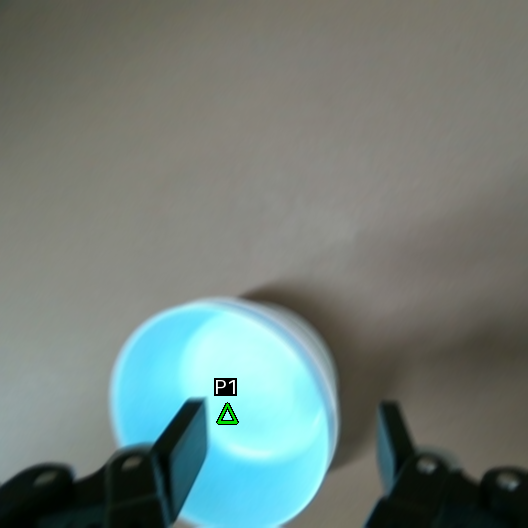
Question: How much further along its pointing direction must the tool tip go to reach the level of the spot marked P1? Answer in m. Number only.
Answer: 0.094

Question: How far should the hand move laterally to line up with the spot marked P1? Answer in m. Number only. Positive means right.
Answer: -0.047

